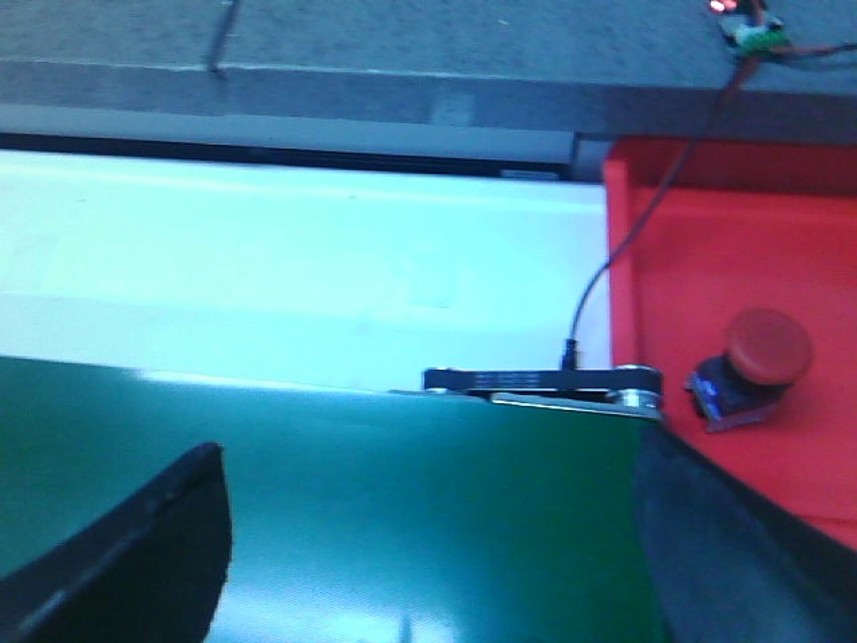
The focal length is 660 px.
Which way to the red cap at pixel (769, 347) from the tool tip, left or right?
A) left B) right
B)
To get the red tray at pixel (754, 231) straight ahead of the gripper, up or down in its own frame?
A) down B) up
A)
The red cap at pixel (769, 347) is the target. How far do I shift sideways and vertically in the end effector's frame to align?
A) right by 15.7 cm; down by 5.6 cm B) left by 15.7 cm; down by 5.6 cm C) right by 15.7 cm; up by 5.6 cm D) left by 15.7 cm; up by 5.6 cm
A)
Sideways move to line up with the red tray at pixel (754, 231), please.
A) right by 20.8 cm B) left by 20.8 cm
A)
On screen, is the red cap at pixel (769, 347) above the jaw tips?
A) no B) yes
B)
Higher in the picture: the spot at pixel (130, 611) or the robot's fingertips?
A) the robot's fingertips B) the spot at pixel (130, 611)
A)
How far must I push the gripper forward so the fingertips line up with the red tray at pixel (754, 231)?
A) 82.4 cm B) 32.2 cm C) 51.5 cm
B)
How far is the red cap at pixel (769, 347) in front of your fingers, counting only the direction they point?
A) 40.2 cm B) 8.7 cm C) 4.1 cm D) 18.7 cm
D)
